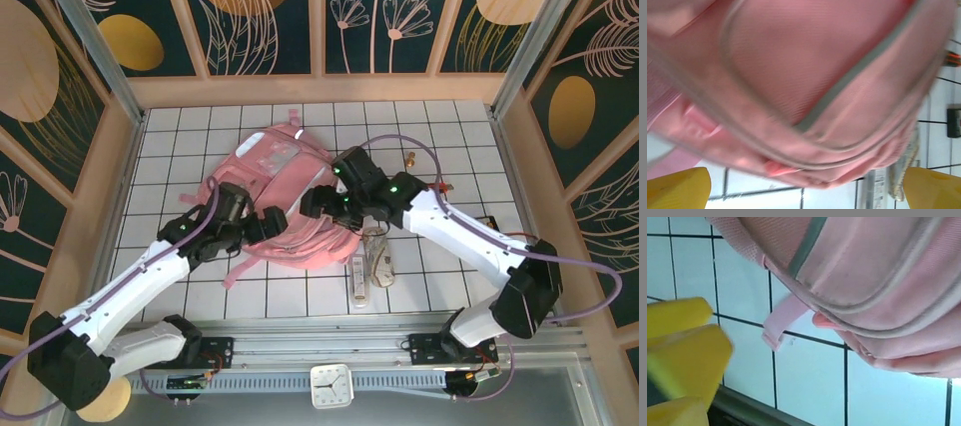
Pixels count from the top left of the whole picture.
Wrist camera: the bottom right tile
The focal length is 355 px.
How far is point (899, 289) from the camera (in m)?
0.17
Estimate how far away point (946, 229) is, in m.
0.15
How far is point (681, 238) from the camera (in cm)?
47.9
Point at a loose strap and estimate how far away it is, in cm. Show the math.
Location: (783, 321)
Opposite edges: (771, 312), (789, 327)
Span in the image = √((789 - 771)² + (327 - 312)²) = 23 px
True span ≈ 2.6 cm
Distance = focal length · true span / span in the image = 355 · 2.6 / 23 = 40.1 cm
